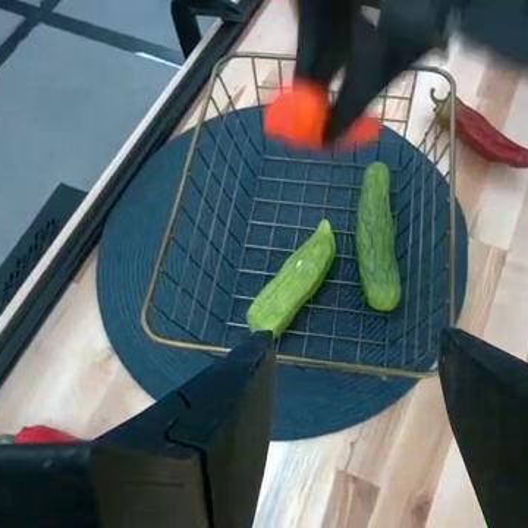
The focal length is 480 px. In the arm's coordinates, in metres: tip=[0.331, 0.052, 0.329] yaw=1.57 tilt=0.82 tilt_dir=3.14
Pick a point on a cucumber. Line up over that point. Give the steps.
Cucumber: at (297, 280)
Where the gripper would land: (327, 468)
Offset right in the image ≈ -0.026 m
Offset up in the image ≈ 0.159 m
Image right, in the arm's axes = (cos(yaw), sin(yaw)) = (cos(1.57), sin(1.57)) = (0.001, 1.000)
Image up, in the arm's axes = (-sin(yaw), cos(yaw)) = (-1.000, 0.001)
Move = offset right × image right + offset up × image up = -0.026 × (0.001, 1.000) + 0.159 × (-1.000, 0.001) = (-0.159, -0.026) m
Target = tip + move = (0.331, 0.052) + (-0.159, -0.026) = (0.172, 0.026) m
Distance to move = √((-0.159)² + (-0.026)²) = 0.161 m
Lined up before the move (within 0.02 m)? 0.161 ≥ 0.02, so no
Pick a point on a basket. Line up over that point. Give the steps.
Basket: at (260, 189)
Where the gripper would land: (327, 468)
Offset right in the image ≈ -0.070 m
Offset up in the image ≈ 0.287 m
Image right, in the arm's axes = (cos(yaw), sin(yaw)) = (cos(1.57), sin(1.57)) = (0.001, 1.000)
Image up, in the arm's axes = (-sin(yaw), cos(yaw)) = (-1.000, 0.001)
Move = offset right × image right + offset up × image up = -0.070 × (0.001, 1.000) + 0.287 × (-1.000, 0.001) = (-0.287, -0.070) m
Target = tip + move = (0.331, 0.052) + (-0.287, -0.070) = (0.044, -0.018) m
Distance to move = √((-0.287)² + (-0.070)²) = 0.295 m
Lined up before the move (within 0.02 m)? 0.295 ≥ 0.02, so no
